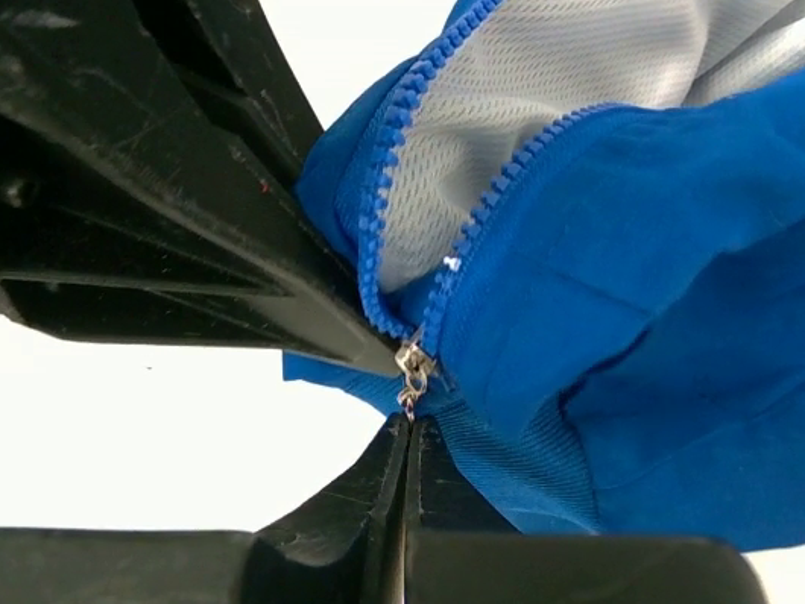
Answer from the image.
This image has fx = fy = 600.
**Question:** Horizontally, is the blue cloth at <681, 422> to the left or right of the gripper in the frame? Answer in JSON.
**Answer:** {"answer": "right"}

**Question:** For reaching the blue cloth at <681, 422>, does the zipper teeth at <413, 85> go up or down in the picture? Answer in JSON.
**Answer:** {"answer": "down"}

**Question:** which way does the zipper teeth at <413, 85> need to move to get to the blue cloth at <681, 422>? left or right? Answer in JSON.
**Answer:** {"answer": "right"}

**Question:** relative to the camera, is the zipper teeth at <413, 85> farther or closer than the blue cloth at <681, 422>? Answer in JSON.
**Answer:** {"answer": "closer"}

